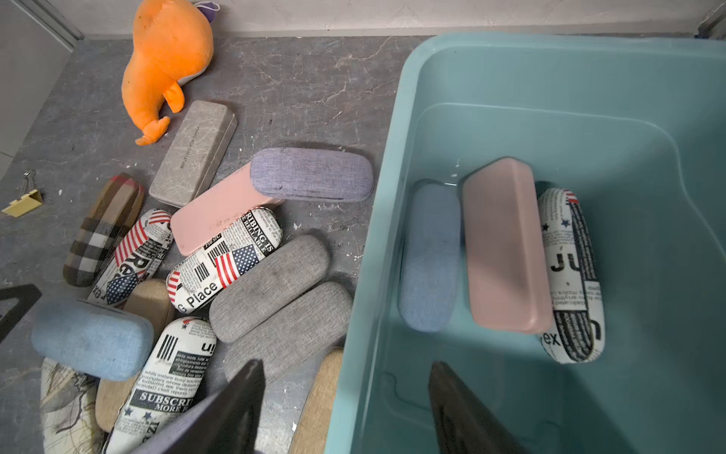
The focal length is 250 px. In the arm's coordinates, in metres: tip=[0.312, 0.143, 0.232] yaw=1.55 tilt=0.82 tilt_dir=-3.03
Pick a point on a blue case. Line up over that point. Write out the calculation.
Blue case: pixel (430, 255)
Going straight down, the gripper lands at: (362, 357)
Error right in the image: about 0.063 m
Error up in the image: about 0.084 m
Image right, in the arm's axes = (cos(yaw), sin(yaw)) = (cos(1.55), sin(1.55)) = (0.021, 1.000)
Image up, in the arm's axes = (-sin(yaw), cos(yaw)) = (-1.000, 0.021)
Move = error right * image right + error up * image up = 0.063 * (0.021, 1.000) + 0.084 * (-1.000, 0.021) = (-0.083, 0.065) m
Goal = tip + move = (0.312, 0.143) + (-0.083, 0.065) = (0.229, 0.208) m
Distance to move = sqrt((-0.083)^2 + 0.065^2) = 0.105 m
Lined up already (within 0.02 m)? 0.105 >= 0.02, so no
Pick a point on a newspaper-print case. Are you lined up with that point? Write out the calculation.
Newspaper-print case: pixel (571, 275)
Going straight down, the gripper lands at: (362, 357)
Error right in the image: about 0.180 m
Error up in the image: about 0.058 m
Image right, in the arm's axes = (cos(yaw), sin(yaw)) = (cos(1.55), sin(1.55)) = (0.021, 1.000)
Image up, in the arm's axes = (-sin(yaw), cos(yaw)) = (-1.000, 0.021)
Move = error right * image right + error up * image up = 0.180 * (0.021, 1.000) + 0.058 * (-1.000, 0.021) = (-0.054, 0.181) m
Goal = tip + move = (0.312, 0.143) + (-0.054, 0.181) = (0.258, 0.324) m
Distance to move = sqrt((-0.054)^2 + 0.181^2) = 0.189 m
Lined up (within 0.02 m)? 0.189 >= 0.02, so no
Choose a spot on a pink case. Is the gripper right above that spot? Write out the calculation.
Pink case: pixel (505, 244)
Going straight down, the gripper lands at: (362, 357)
Error right in the image: about 0.128 m
Error up in the image: about 0.086 m
Image right, in the arm's axes = (cos(yaw), sin(yaw)) = (cos(1.55), sin(1.55)) = (0.021, 1.000)
Image up, in the arm's axes = (-sin(yaw), cos(yaw)) = (-1.000, 0.021)
Move = error right * image right + error up * image up = 0.128 * (0.021, 1.000) + 0.086 * (-1.000, 0.021) = (-0.083, 0.130) m
Goal = tip + move = (0.312, 0.143) + (-0.083, 0.130) = (0.229, 0.273) m
Distance to move = sqrt((-0.083)^2 + 0.130^2) = 0.154 m
Lined up (within 0.02 m)? 0.154 >= 0.02, so no
